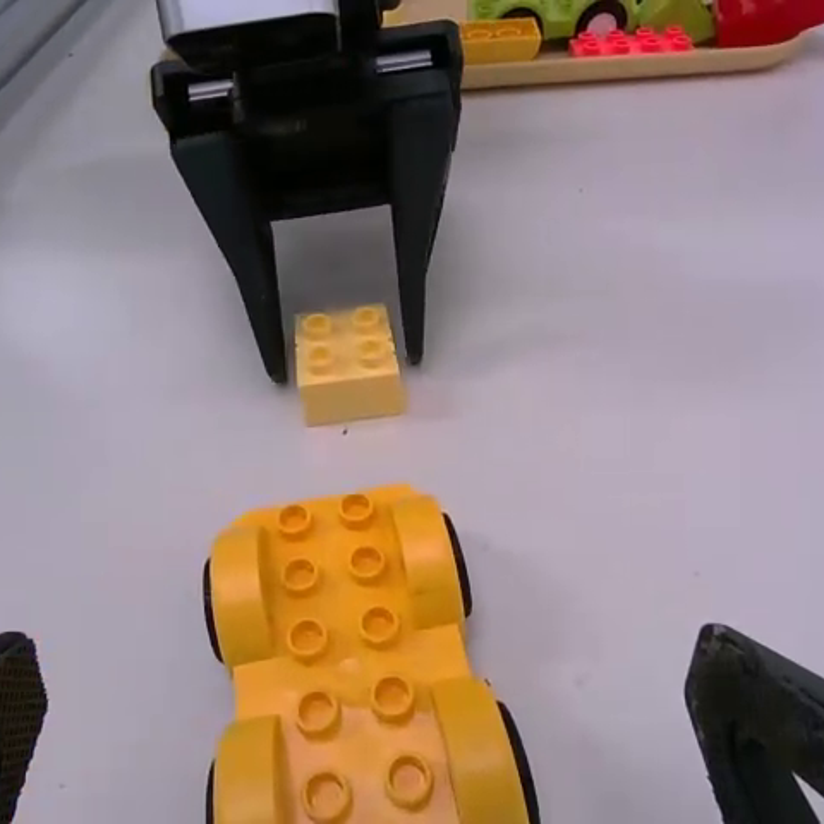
quick one: in the image, would the block at column 345, row 359 go down or up to get to the toy vehicle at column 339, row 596?
Answer:
down
Is the block at column 345, row 359 narrow enough to be grasped by fingers that can open only to 2 centimeters? (yes/no)
Answer:
no
